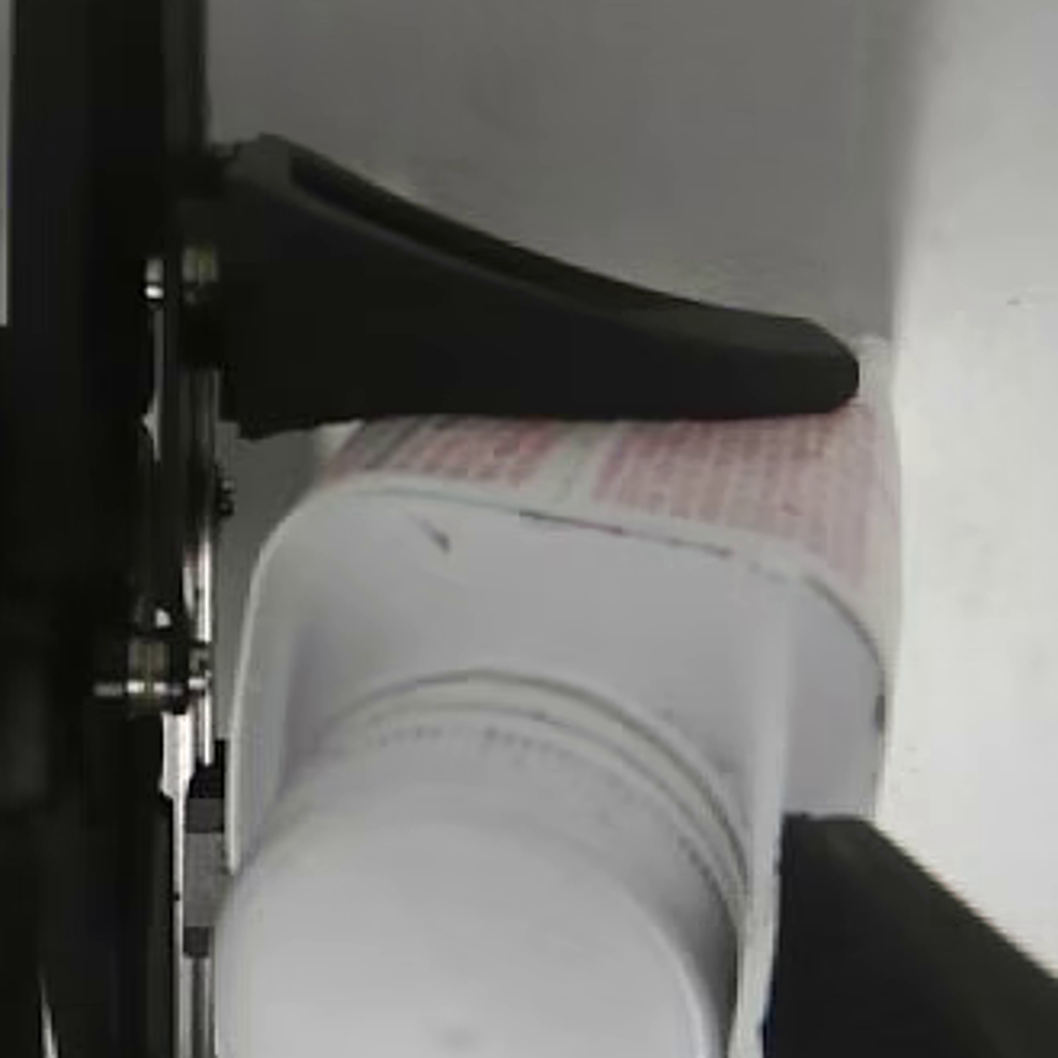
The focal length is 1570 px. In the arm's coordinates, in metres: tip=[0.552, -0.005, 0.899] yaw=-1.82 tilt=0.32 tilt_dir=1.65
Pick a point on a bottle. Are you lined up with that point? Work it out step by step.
Bottle: pixel (556, 662)
Where the gripper would land: (409, 941)
Offset right in the image ≈ 0.007 m
Offset up in the image ≈ 0.016 m
Image right, in the arm's axes = (cos(yaw), sin(yaw)) = (cos(-1.82), sin(-1.82)) = (-0.247, -0.969)
Image up, in the arm's axes = (-sin(yaw), cos(yaw)) = (0.969, -0.247)
Move = offset right * image right + offset up * image up = 0.007 * (-0.247, -0.969) + 0.016 * (0.969, -0.247) = (0.014, -0.011) m
Goal = tip + move = (0.552, -0.005) + (0.014, -0.011) = (0.566, -0.016) m
Distance to move = sqrt(0.014^2 + (-0.011)^2) = 0.018 m
Lined up (within 0.02 m)? 0.018 < 0.02, so yes
